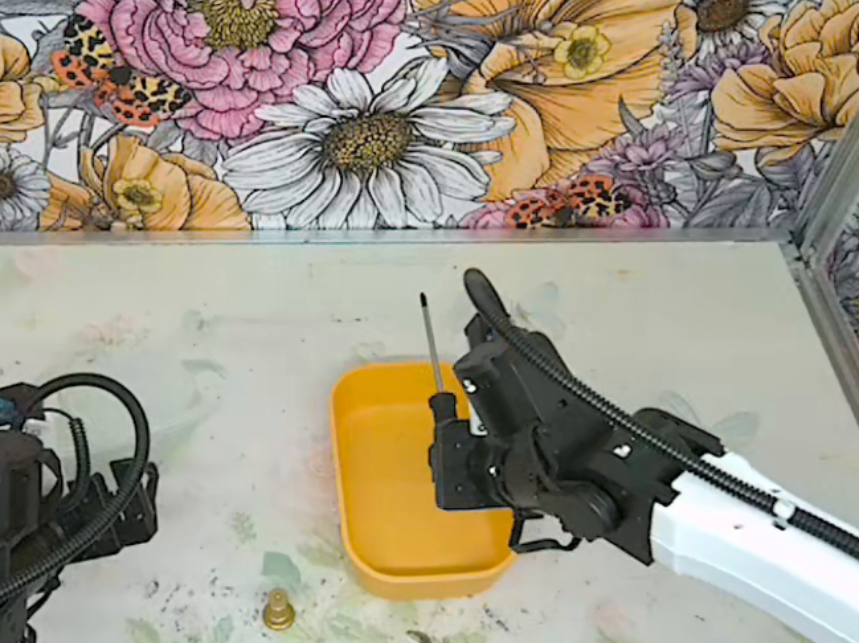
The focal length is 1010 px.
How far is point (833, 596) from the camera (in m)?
0.499
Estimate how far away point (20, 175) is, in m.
1.211
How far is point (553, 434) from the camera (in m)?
0.632
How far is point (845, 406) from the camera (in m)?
1.103
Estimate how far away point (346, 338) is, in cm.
114.1
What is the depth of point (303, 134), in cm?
116.1
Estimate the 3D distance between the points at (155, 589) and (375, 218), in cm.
55.3
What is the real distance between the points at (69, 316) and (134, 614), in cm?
37.9
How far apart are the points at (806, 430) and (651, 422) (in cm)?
57.3
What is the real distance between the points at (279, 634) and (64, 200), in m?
0.615
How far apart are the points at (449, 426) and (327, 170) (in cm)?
53.4
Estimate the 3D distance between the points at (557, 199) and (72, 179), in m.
0.598
